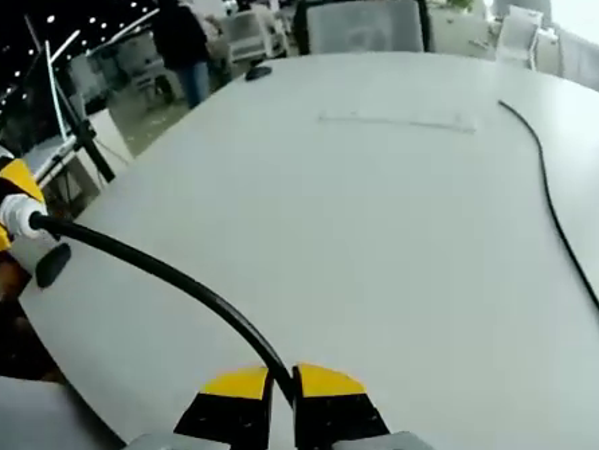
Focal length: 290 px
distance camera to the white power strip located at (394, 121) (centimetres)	47
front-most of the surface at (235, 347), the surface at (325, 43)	surface at (235, 347)
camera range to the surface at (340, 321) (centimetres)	24
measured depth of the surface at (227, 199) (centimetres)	40
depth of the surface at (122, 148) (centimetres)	174
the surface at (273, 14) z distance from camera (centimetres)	263
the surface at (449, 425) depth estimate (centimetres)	15
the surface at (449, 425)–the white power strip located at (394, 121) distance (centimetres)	46
